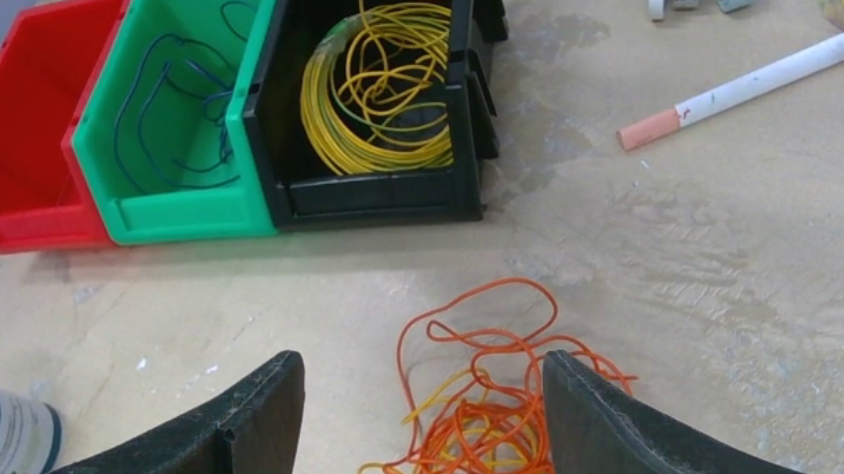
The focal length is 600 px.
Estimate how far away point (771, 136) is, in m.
0.297
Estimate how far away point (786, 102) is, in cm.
30.1
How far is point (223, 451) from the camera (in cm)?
9.1
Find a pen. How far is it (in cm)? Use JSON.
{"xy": [833, 49], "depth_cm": 29.4}
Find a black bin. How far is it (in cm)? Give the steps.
Pixel: (317, 198)
Edges: (249, 95), (491, 95)
Span in pixels = 491 - 249 = 242 px
Real span ~ 12.6 cm
Depth = focal length * real span / span in pixels = 600 * 12.6 / 242 = 31.2 cm
